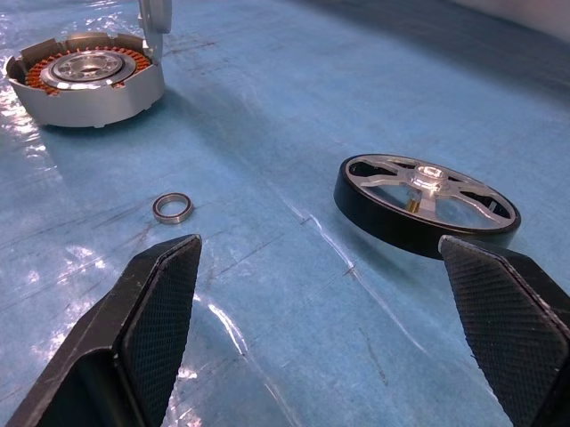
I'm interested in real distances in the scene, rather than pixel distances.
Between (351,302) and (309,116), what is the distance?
156 millimetres

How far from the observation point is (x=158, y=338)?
0.07 meters

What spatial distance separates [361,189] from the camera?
151mm

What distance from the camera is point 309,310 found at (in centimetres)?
15.4

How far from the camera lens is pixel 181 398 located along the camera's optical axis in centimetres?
12.6

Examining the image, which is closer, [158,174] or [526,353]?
[526,353]

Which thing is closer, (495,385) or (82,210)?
(495,385)

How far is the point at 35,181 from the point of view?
0.20 metres

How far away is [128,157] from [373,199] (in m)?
0.15

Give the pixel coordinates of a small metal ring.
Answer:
(171, 208)

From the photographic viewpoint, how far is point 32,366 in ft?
0.43

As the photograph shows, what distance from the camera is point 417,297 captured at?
162mm

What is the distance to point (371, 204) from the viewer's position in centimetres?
14.6

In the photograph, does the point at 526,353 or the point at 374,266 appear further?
the point at 374,266

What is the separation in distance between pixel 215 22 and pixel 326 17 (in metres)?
0.14

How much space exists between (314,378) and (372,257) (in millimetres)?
67

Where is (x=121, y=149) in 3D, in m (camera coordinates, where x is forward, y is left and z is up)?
(0.224, 0.102, 0.040)

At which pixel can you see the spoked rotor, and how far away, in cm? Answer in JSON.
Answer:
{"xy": [426, 206], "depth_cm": 15.7}

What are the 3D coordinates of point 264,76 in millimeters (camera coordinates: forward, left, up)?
(307, 14, 120)
